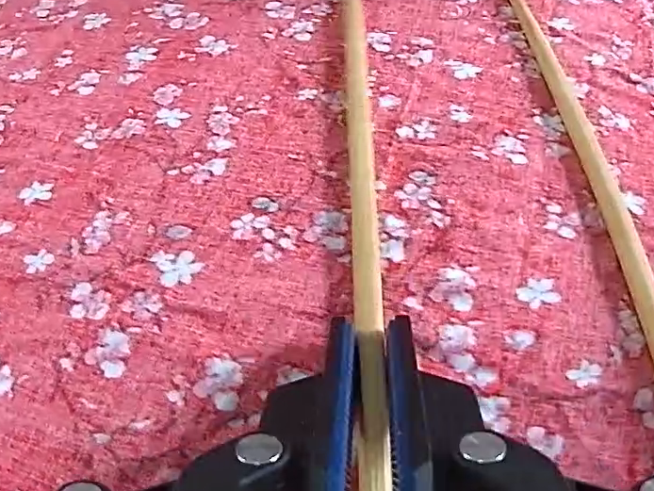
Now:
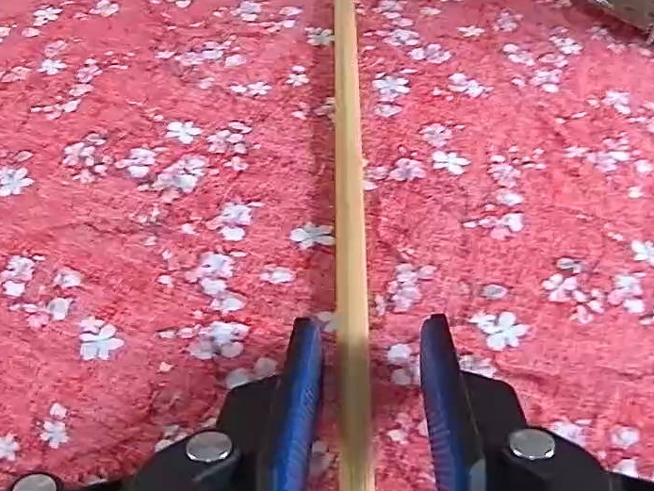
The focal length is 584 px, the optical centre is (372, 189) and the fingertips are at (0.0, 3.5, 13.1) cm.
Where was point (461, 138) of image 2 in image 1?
[190, 94]
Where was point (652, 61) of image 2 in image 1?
out of view
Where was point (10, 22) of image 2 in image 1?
out of view
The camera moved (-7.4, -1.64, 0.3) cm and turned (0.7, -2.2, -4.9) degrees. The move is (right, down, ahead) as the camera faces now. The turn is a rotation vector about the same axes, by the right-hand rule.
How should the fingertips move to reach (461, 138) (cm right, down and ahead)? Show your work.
In image 1: (190, 94)
Lens distortion: small
With the camera's turn undone = (190, 94) rotated by (-0.7, 2.2, 4.9) degrees = (223, 88)
Disparity in x = 223 − 461 = -238 px
Pixels from centre = 223 − 372 = -149 px
Depth = (focal length × move right − pixels from centre × move ahead) / disparity = (584 × (-7.4) − (-149) × 0.3) / (-238) = (-4321.6 − (-44.7)) / (-238) = -4276.9 / (-238) = 18.0 cm
Right of the camera = (x − centre x) × depth / focal length = (461 − 372) × 18.0 / 584 = 2.7 cm
Down from the camera = (y − centre y) × depth / focal length = (138 − 189) × 18.0 / 584 = -1.6 cm
Offset = (right, down, depth) − fingertips = (2.7, -1.6, 18.0) − (0.0, 3.5, 13.1) = (2.7, -5.1, 4.9) cm
Would closing now pinch that exact spot? no
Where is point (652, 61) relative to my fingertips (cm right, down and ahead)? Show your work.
In image 1: out of view, so can't triangulate
Depth ≈ 21.6 cm
Right of the camera ≈ 11.5 cm
Down from the camera ≈ -5.3 cm
Offset = (right, down, depth) − fingertips = (11.5, -5.3, 21.6) − (0.0, 3.5, 13.1) = (11.5, -8.8, 8.5) cm
Would closing now pinch that exact spot? no
